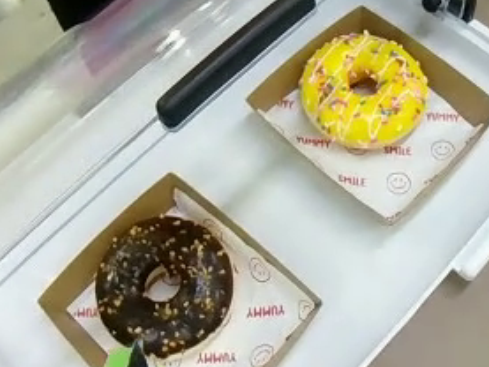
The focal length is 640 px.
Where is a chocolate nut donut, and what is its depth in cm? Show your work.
Pixel: (179, 247)
Edge pixels: (104, 325), (222, 247)
Apparent size = sqrt((222 - 104)^2 + (325 - 247)^2) = 141 px
True size: about 9.4 cm
Depth = focal length * true size / apparent size = 640 * 9.4 / 141 = 42.7 cm
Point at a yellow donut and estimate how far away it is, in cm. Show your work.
Pixel: (364, 89)
Edge pixels: (320, 48), (406, 134)
Apparent size = sqrt((406 - 320)^2 + (134 - 48)^2) = 122 px
True size: about 9.2 cm
Depth = focal length * true size / apparent size = 640 * 9.2 / 122 = 48.3 cm
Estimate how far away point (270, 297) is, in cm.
42.2
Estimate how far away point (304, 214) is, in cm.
45.0
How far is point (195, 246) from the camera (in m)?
0.403
